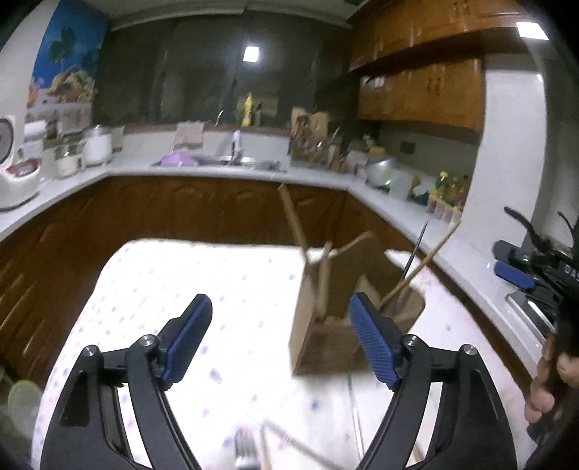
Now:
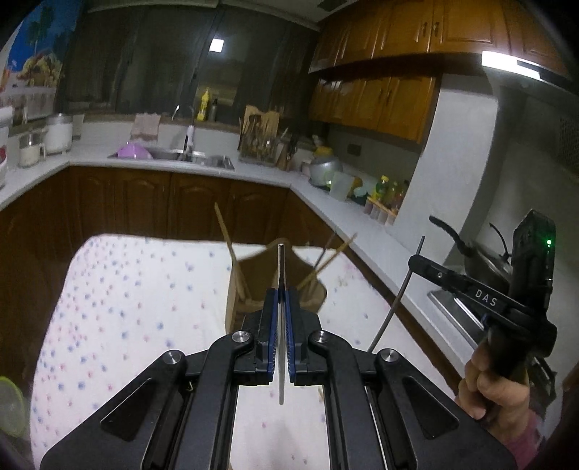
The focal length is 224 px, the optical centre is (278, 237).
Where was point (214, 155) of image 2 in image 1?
[264, 160]
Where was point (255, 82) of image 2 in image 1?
[298, 85]
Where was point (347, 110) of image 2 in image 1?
[396, 105]
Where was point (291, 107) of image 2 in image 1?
[337, 109]
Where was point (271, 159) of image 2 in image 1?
[324, 162]
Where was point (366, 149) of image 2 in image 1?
[419, 146]
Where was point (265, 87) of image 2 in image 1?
[308, 89]
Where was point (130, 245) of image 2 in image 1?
[172, 250]
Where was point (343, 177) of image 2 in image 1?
[402, 175]
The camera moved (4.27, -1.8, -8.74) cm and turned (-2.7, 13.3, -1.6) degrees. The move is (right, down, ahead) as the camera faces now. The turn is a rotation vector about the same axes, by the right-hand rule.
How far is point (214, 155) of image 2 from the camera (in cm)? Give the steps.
Match in image 1: (264, 160)
Lens distortion: too large to triangulate
Depth by eye: about 155.9 cm
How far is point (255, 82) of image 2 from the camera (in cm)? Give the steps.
Match in image 1: (298, 85)
Lens distortion: too large to triangulate
Depth by eye: about 155.7 cm
